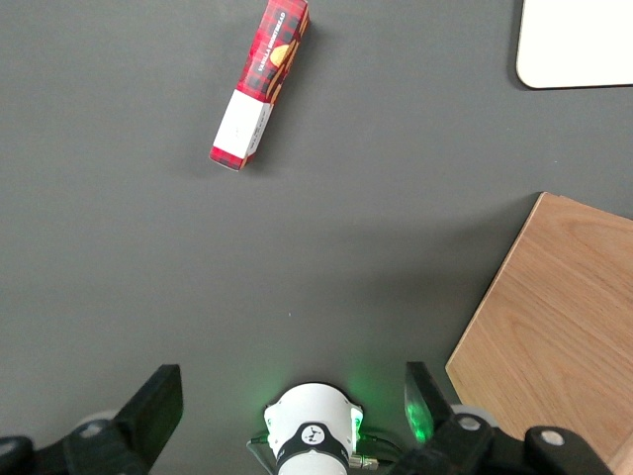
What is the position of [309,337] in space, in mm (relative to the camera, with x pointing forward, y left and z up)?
(688, 19, -171)

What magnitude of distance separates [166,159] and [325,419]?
49.9cm

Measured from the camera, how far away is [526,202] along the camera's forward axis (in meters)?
0.60

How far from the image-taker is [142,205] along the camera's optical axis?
606mm

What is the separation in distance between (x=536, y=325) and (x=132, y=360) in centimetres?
67.4

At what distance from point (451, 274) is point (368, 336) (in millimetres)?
182

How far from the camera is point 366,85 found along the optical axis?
0.55 meters

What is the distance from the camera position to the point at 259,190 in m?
0.60

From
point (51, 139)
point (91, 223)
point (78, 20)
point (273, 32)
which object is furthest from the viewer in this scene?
point (91, 223)

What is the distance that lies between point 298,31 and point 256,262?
348 mm

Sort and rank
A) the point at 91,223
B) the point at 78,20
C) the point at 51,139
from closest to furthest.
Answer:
the point at 78,20 → the point at 51,139 → the point at 91,223

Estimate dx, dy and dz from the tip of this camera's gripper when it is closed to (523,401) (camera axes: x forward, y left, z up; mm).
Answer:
(328, -276, -152)

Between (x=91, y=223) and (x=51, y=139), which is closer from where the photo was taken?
(x=51, y=139)

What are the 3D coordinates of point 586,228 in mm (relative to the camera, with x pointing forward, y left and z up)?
(489, -342, 19)

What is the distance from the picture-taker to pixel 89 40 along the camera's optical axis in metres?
0.53

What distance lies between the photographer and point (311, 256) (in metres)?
0.64

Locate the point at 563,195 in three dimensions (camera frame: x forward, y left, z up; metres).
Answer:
(0.600, -0.384, 0.074)

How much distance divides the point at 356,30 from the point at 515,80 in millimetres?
238

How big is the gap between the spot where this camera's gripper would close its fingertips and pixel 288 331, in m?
0.53

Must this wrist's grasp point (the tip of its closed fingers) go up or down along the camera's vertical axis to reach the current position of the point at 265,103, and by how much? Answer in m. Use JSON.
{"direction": "up", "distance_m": 0.224}

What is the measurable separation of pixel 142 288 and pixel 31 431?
1.364ft

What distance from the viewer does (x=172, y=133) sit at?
1.866 ft

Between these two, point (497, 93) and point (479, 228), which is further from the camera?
point (479, 228)

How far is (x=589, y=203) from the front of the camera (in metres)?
0.60

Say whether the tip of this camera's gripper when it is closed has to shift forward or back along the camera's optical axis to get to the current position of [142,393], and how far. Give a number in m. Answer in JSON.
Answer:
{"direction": "back", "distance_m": 0.040}

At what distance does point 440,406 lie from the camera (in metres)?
0.11
